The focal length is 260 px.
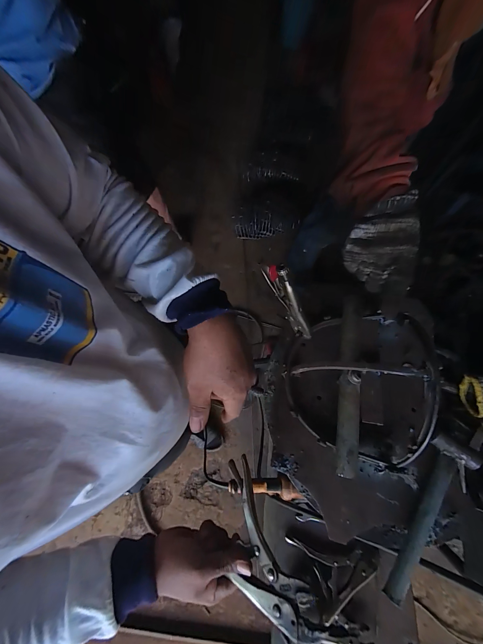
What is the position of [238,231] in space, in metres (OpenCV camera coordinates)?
(-0.017, -0.552, 1.581)

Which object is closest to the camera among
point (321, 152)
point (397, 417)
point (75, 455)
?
point (75, 455)

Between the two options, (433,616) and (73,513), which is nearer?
(73,513)

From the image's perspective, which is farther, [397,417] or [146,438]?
[397,417]

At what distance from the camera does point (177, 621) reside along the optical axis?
934 millimetres

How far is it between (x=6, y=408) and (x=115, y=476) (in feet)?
0.44

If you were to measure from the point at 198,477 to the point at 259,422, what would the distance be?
1.172 feet

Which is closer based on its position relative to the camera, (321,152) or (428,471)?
(428,471)

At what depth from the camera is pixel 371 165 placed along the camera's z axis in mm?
391

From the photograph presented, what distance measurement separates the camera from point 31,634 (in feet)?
0.78

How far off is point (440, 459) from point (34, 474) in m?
0.52

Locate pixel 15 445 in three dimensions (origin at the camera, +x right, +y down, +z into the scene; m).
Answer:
(-0.149, 0.082, 0.169)

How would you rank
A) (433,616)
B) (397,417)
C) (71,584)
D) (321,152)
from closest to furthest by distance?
(71,584) → (397,417) → (433,616) → (321,152)

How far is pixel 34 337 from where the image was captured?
0.561 feet

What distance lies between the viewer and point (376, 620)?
0.56m

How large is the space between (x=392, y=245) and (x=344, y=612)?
0.79m

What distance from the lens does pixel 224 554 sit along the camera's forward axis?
0.29 meters

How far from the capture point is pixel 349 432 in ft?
1.27

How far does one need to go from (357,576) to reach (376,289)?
669 mm

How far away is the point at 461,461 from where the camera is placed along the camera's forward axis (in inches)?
15.28

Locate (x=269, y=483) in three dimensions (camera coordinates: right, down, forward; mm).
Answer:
(71, 406, 634)

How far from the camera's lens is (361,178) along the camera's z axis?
398mm

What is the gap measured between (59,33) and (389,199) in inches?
32.69
